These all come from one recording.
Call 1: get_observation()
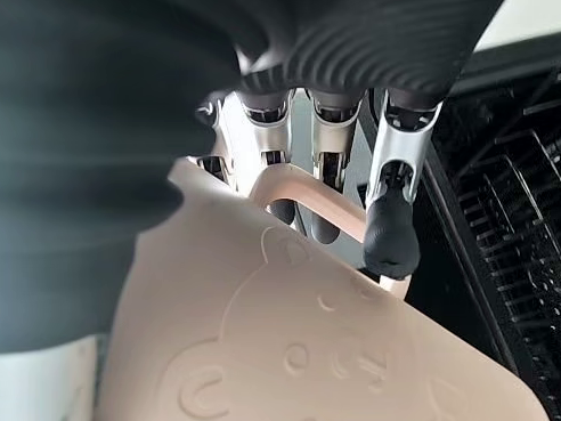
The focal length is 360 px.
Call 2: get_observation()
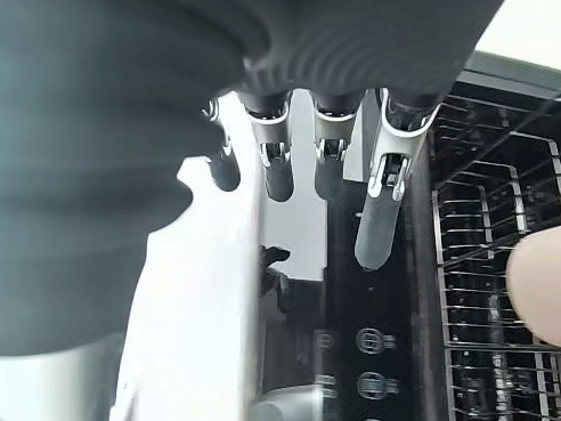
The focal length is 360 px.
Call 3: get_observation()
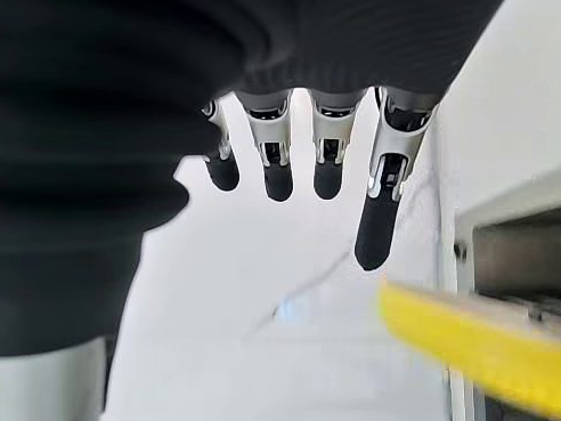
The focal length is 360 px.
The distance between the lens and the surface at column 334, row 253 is 23 inches.
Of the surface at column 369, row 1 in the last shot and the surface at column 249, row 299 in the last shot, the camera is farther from the surface at column 249, row 299 in the last shot.
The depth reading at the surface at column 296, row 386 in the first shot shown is 3 inches.
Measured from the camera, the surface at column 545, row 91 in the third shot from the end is 13 inches away.
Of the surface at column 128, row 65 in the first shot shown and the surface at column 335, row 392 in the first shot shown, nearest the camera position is the surface at column 128, row 65 in the first shot shown.
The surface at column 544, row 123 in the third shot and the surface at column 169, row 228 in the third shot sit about 21 inches from each other.
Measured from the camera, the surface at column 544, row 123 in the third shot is 11 inches away.
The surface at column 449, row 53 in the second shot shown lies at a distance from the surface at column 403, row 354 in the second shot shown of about 8 inches.
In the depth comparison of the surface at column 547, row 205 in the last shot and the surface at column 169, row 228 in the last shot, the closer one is the surface at column 547, row 205 in the last shot.
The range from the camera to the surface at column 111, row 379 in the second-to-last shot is 3 inches.
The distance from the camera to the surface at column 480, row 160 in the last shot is 16 inches.
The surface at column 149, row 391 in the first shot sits 3 inches from the camera.
